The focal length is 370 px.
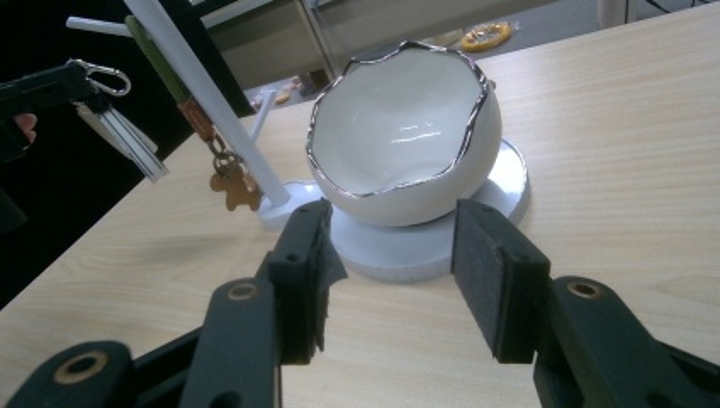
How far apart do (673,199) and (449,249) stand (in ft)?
0.45

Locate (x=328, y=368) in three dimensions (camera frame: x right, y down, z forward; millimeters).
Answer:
(-18, 100, 225)

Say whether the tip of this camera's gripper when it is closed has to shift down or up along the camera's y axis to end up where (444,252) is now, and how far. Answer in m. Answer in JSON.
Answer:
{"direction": "down", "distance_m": 0.022}

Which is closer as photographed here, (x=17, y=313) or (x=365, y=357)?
(x=365, y=357)

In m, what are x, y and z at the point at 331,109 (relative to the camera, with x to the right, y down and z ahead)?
(-0.020, -0.072, 0.279)

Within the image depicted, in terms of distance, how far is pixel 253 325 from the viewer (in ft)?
0.20

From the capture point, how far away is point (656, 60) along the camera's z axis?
32.8 cm

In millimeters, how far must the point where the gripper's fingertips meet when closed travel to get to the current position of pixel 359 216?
131

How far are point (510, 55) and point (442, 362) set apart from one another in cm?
38.7

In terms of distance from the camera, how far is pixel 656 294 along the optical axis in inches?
7.28

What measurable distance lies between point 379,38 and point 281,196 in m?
1.41

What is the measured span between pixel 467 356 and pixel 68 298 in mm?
446

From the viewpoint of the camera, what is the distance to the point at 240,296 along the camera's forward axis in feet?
0.23

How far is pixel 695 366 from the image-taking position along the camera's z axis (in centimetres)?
5.8

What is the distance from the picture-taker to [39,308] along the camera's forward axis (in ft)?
1.39

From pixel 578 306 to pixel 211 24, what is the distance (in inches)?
80.52

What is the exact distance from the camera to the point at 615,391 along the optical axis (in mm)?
47

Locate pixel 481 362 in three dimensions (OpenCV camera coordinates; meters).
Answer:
(0.065, 0.083, 0.193)

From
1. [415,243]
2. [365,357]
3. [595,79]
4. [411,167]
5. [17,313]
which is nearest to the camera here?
[365,357]

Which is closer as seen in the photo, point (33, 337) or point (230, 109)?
point (230, 109)

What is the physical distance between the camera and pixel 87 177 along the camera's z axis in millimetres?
993

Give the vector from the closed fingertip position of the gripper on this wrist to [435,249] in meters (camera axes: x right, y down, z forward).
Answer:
(0.042, 0.021, 0.132)

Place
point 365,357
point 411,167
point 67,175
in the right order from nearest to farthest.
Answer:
point 365,357 → point 411,167 → point 67,175

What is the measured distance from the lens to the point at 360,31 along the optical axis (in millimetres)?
1584

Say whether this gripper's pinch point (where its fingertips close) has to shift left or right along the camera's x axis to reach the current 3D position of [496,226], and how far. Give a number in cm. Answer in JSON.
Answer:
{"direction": "right", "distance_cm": 2.3}

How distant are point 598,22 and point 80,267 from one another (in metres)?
2.12

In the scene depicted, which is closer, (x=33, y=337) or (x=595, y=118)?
(x=595, y=118)
